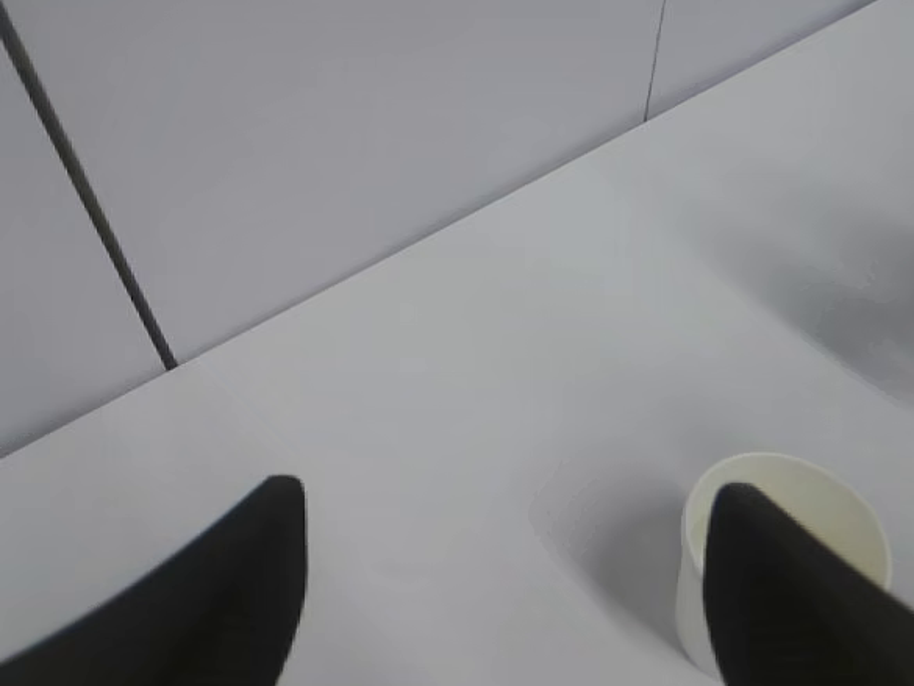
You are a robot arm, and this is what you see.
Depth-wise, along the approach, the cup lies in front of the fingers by 15.7 centimeters.
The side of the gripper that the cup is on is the right.
